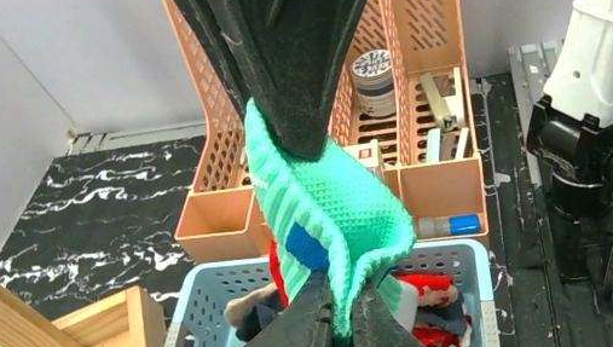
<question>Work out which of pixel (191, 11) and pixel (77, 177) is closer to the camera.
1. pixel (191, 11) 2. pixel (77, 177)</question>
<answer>1</answer>
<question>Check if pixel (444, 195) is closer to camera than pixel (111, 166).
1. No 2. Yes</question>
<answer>2</answer>
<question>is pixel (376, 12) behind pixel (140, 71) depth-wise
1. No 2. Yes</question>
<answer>1</answer>
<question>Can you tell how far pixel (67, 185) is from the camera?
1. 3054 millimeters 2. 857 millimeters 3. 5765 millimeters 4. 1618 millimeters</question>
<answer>2</answer>
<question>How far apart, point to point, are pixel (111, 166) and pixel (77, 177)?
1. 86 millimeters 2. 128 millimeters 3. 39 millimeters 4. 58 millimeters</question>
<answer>4</answer>
